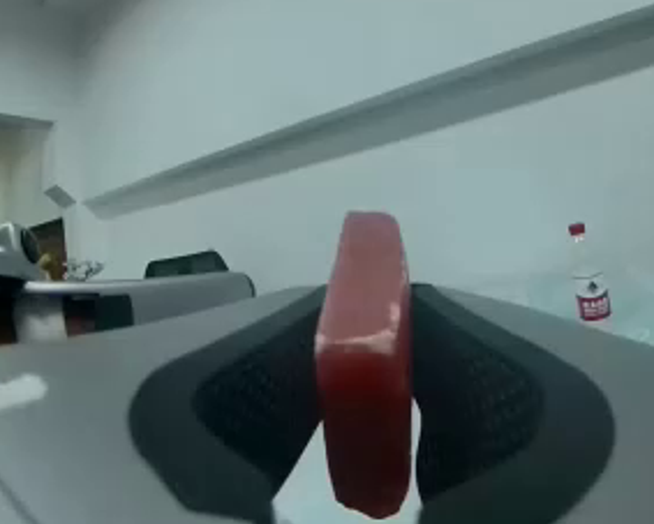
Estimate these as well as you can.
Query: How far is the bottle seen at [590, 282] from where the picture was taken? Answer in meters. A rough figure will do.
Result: approximately 0.58 meters
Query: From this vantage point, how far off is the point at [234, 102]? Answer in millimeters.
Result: approximately 1529 millimeters
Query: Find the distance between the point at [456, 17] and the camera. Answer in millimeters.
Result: approximately 893 millimeters
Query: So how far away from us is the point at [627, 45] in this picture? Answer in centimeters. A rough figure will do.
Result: approximately 72 centimeters
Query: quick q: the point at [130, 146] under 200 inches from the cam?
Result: yes
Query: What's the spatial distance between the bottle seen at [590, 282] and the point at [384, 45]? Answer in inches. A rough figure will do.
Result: approximately 40 inches
